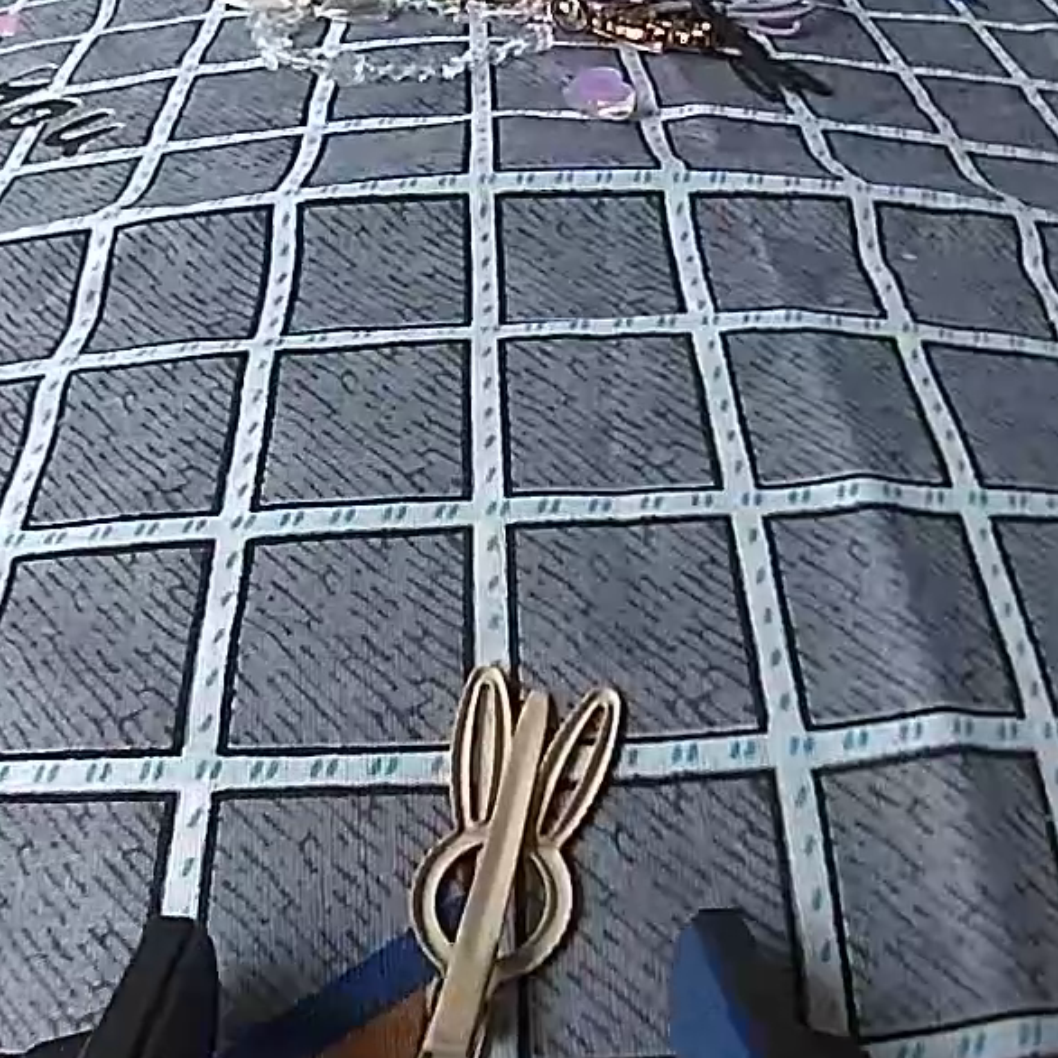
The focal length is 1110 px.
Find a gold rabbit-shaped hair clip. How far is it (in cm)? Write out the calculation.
Position in the image: (522, 789)
Endpoints: (426, 858), (575, 897)
Apparent size = sqrt((575 - 426)^2 + (897 - 858)^2) = 154 px
Actual size ≈ 1.9 cm
Distance = focal length * actual size / apparent size = 1110 * 1.9 / 154 = 13.7 cm
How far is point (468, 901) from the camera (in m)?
0.13
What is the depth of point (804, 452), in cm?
17.0
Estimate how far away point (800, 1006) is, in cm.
12.3
